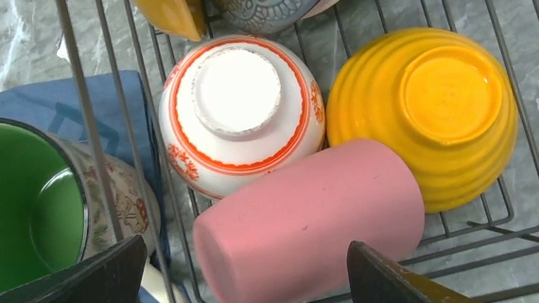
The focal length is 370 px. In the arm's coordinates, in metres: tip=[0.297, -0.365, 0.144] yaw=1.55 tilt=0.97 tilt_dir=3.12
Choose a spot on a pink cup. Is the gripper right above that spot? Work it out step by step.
Pink cup: at (272, 243)
Spot straight below the gripper: (245, 247)
Error right in the image ≈ 0.012 m
Error up in the image ≈ 0.002 m
Image right, in the arm's axes = (cos(yaw), sin(yaw)) = (cos(1.55), sin(1.55)) = (0.021, 1.000)
Image up, in the arm's axes = (-sin(yaw), cos(yaw)) = (-1.000, 0.021)
Move = error right × image right + error up × image up = 0.012 × (0.021, 1.000) + 0.002 × (-1.000, 0.021) = (-0.002, 0.012) m
Goal = tip + move = (0.297, -0.365) + (-0.002, 0.012) = (0.295, -0.353) m
Length of the move = √((-0.002)² + 0.012²) = 0.012 m
Lined up (within 0.02 m)? 0.012 < 0.02, so yes
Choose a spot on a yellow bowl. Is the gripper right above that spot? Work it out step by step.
Yellow bowl: at (424, 92)
Spot straight below the gripper: (245, 247)
Error right in the image ≈ 0.098 m
Error up in the image ≈ 0.087 m
Image right, in the arm's axes = (cos(yaw), sin(yaw)) = (cos(1.55), sin(1.55)) = (0.021, 1.000)
Image up, in the arm's axes = (-sin(yaw), cos(yaw)) = (-1.000, 0.021)
Move = error right × image right + error up × image up = 0.098 × (0.021, 1.000) + 0.087 × (-1.000, 0.021) = (-0.085, 0.100) m
Goal = tip + move = (0.297, -0.365) + (-0.085, 0.100) = (0.212, -0.265) m
Length of the move = √((-0.085)² + 0.100²) = 0.131 m
Lined up (within 0.02 m)? 0.131 ≥ 0.02, so no
